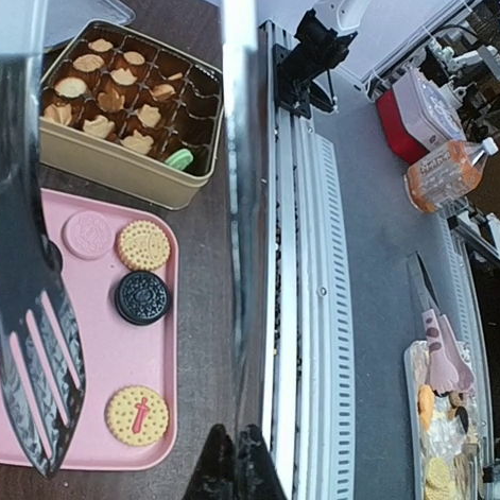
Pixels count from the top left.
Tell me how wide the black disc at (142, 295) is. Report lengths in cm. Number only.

4.4

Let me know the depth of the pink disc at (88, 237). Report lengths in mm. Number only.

289

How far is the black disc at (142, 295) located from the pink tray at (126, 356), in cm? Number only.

5.1

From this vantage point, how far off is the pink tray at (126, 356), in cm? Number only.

27.2

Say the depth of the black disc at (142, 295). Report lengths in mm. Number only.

286

